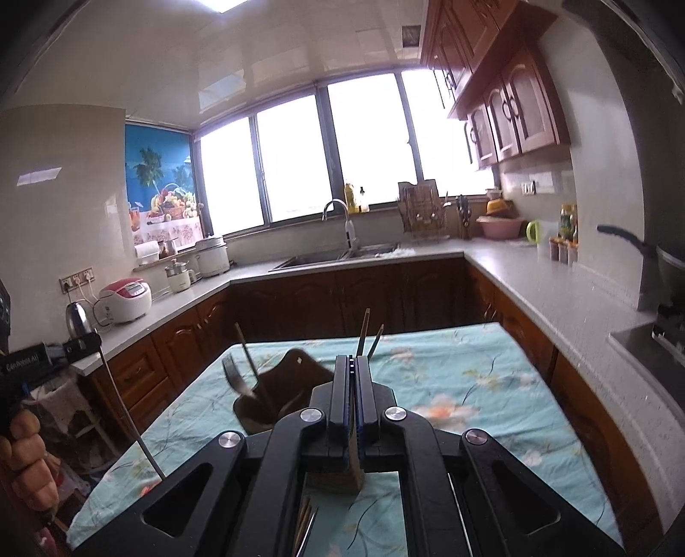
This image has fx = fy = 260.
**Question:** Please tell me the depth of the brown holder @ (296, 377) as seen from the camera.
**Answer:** 0.29 m

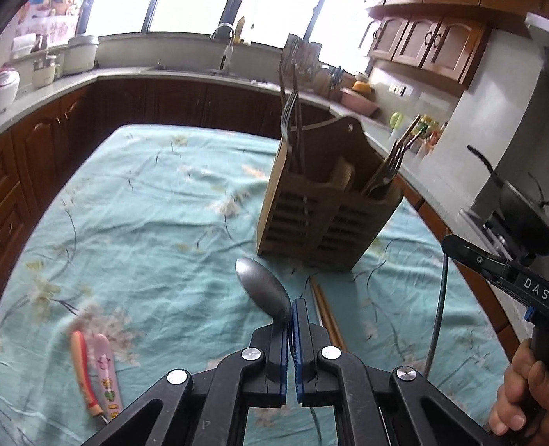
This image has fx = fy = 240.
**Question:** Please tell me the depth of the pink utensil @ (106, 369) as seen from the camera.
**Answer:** 0.15 m

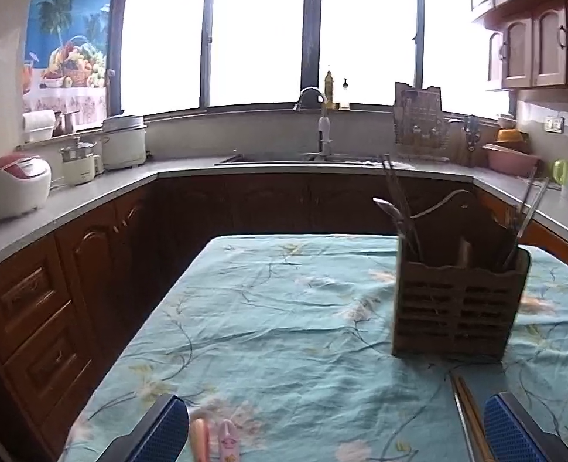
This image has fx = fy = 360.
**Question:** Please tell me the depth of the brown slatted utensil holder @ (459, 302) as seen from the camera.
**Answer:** 0.35 m

